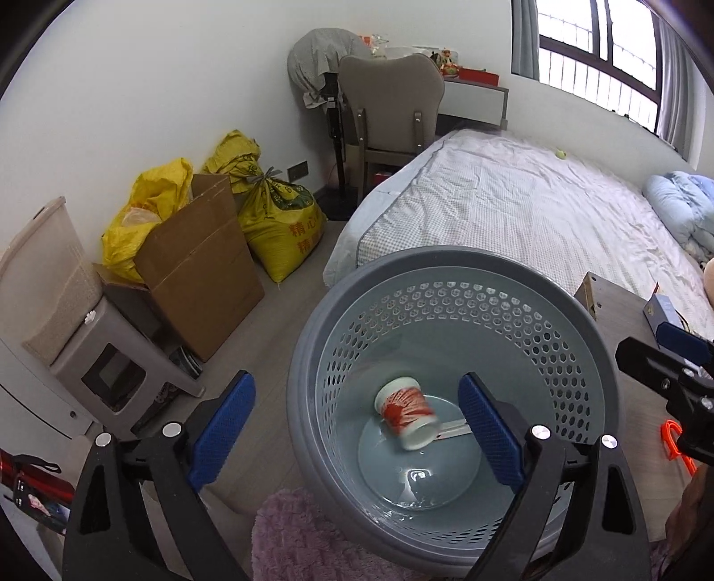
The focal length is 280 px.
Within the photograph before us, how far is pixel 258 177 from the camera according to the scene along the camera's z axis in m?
0.991

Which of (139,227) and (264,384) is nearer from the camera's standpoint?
(139,227)

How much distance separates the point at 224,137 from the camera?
2.949ft

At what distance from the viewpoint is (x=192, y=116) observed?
2.375 ft

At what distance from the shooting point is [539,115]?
105.5 centimetres

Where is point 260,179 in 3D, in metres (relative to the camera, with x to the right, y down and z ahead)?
(-0.402, -0.495, 1.006)

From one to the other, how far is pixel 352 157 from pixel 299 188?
0.385 m

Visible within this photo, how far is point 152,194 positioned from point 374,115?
0.942 metres

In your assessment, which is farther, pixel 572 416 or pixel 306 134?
pixel 306 134

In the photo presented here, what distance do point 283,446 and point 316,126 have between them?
155.3 centimetres

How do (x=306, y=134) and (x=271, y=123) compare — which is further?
(x=306, y=134)

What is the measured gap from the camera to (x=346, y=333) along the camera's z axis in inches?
8.85

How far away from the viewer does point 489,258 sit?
0.240 meters

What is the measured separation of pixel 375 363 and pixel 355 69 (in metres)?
1.145

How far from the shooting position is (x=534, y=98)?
1004 mm

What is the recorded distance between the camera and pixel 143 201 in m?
0.569

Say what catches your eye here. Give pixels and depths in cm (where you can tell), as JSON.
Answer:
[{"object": "cardboard box", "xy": [201, 264], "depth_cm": 74.3}, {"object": "grey perforated bin", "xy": [450, 262], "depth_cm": 24.9}, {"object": "red-and-white paper cup", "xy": [408, 414], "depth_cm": 31.5}, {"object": "pink fluffy rug", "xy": [303, 536]}, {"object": "grey stool", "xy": [107, 367]}, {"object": "chair", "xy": [388, 107], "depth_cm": 95.1}]

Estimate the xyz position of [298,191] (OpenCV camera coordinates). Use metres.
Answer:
(-0.258, -0.475, 1.114)
